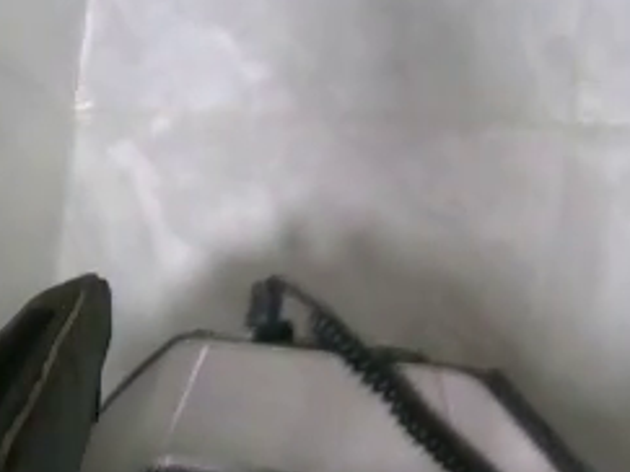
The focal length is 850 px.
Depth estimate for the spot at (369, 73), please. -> Approximately 35 inches.
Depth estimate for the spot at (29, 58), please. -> Approximately 36 inches.
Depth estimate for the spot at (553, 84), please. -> Approximately 32 inches.
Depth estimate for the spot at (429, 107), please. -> Approximately 34 inches.
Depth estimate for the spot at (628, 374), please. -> Approximately 29 inches.
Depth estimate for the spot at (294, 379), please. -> Approximately 24 inches.
